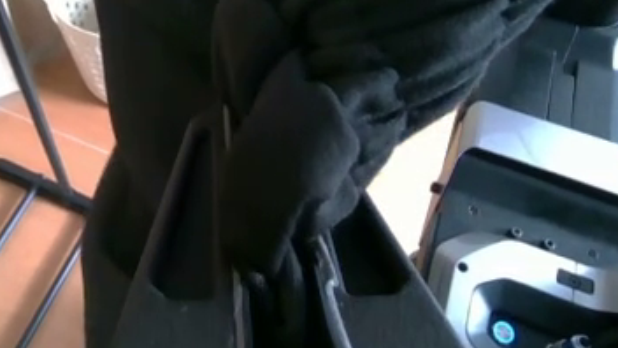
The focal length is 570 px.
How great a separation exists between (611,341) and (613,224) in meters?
0.12

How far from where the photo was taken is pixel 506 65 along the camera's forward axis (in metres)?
0.54

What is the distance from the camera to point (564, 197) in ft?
1.66

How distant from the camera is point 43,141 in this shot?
3.391ft

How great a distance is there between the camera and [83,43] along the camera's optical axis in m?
1.17

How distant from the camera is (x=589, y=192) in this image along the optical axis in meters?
0.50

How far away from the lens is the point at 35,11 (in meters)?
1.32

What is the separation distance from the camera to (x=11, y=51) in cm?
80.5

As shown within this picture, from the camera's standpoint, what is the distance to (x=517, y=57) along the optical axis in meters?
0.55

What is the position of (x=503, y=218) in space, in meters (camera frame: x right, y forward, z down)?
(0.154, 0.499, 0.035)

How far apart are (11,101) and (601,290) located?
4.427 ft

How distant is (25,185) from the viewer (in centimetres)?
126.9

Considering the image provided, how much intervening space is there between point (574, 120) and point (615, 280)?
137mm

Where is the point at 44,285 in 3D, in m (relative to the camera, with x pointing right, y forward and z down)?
(-0.577, 1.188, 0.245)

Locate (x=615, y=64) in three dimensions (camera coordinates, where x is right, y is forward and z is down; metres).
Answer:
(0.273, 0.565, -0.101)
